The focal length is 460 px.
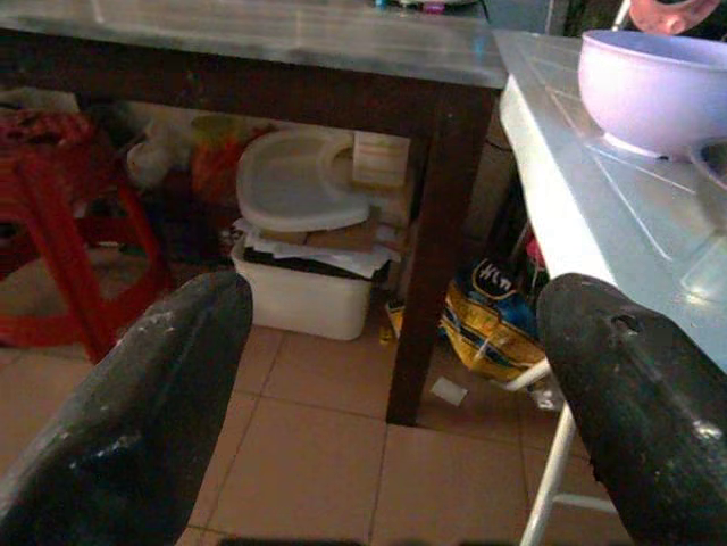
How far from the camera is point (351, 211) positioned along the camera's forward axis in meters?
1.000

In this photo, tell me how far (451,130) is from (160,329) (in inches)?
20.80

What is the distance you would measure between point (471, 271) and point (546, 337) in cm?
91.2

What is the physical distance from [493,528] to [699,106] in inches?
29.46

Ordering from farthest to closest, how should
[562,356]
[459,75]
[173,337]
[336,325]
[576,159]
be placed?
[336,325], [459,75], [576,159], [562,356], [173,337]

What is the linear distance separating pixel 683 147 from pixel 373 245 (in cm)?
70.0

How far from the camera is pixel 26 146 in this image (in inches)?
31.94

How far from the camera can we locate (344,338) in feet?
3.494

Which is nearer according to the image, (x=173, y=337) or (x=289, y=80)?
(x=173, y=337)

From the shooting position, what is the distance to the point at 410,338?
78.5 cm

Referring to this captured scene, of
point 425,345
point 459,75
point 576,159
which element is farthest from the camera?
point 425,345

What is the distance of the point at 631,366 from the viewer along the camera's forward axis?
0.226 ft

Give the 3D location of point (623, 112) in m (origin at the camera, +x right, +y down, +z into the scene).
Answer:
(0.165, -0.105, 0.299)

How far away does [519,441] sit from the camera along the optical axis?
3.002 feet

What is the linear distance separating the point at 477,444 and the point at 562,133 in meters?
0.714

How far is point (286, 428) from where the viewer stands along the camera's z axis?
0.899 metres

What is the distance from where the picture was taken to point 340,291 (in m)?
0.963

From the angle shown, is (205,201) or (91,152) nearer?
(91,152)

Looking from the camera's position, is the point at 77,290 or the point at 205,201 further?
the point at 205,201

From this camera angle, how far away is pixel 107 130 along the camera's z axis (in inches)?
43.88

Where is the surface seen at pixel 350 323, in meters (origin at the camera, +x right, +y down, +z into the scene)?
(-0.044, 0.111, 1.031)

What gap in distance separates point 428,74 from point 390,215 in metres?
0.548

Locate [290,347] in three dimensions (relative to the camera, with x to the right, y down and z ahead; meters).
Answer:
(-0.182, 0.167, 1.049)
